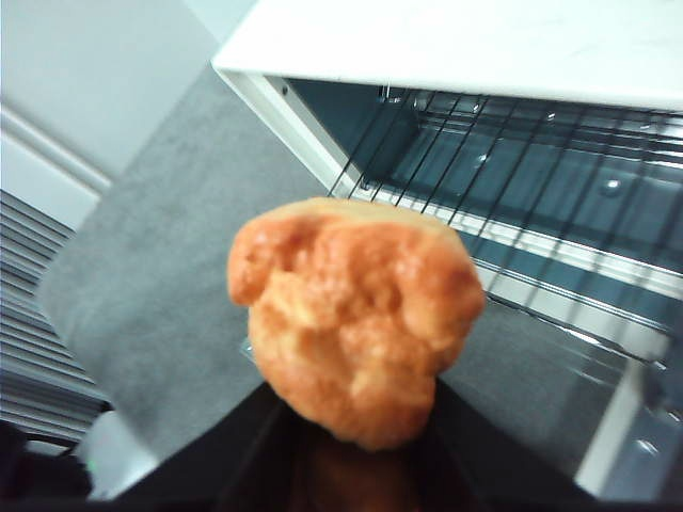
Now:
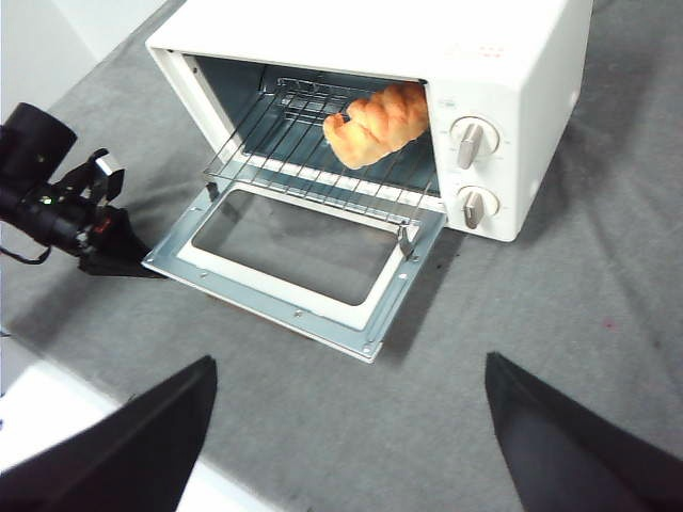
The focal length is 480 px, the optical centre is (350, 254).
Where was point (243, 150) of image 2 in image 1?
[365, 183]
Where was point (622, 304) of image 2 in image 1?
out of view
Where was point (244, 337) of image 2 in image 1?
hidden
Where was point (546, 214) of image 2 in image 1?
out of view
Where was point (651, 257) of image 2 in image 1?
out of view
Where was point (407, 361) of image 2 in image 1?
out of view
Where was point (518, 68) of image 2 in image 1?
out of view
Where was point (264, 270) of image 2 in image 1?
hidden
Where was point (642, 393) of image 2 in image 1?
out of view
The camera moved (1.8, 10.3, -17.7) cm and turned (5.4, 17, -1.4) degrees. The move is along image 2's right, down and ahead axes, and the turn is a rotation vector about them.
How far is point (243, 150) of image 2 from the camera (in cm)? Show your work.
In image 1: (365, 183)
Lens distortion: small
Corrected for the turn = (365, 183) rotated by (-5.4, -17, 1.4) degrees = (221, 226)
Parallax in y = 226 - 150 = 76 px
Pixels from centre = 226 - 254 = -28 px
Depth = (focal length × move down - pixels from centre × move ahead) / parallax = (480 × 10.3 - (-28) × (-17.7)) / 76 = (4944 - 495.6) / 76 = 4448.4 / 76 = 58.5 cm
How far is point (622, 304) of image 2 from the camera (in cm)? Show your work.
In image 1: out of view, so can't triangulate
Depth by eye ≈ 41.4 cm
